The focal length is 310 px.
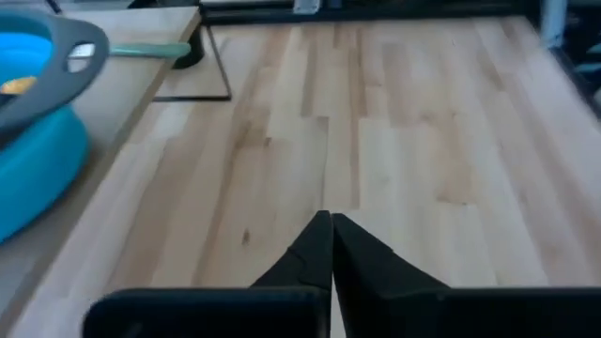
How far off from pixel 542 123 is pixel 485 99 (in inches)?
3.09

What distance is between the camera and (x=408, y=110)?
0.446m

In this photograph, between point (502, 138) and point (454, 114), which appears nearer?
point (502, 138)

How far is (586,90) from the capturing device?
0.440m

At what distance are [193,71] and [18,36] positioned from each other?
0.321m

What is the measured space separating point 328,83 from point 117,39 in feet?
0.974

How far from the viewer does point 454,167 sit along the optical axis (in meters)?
0.378

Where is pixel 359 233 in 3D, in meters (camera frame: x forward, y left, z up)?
(0.087, -0.016, -0.018)

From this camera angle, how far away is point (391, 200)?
35.8 cm

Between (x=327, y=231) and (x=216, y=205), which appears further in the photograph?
(x=216, y=205)

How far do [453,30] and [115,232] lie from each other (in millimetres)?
640

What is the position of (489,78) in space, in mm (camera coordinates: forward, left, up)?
(474, -294, 147)

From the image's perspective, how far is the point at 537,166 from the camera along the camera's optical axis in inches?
14.50

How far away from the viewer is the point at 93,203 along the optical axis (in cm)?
39.1

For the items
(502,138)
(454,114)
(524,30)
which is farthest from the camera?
(524,30)

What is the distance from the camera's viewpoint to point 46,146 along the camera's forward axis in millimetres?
180

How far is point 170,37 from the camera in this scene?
13.25 inches
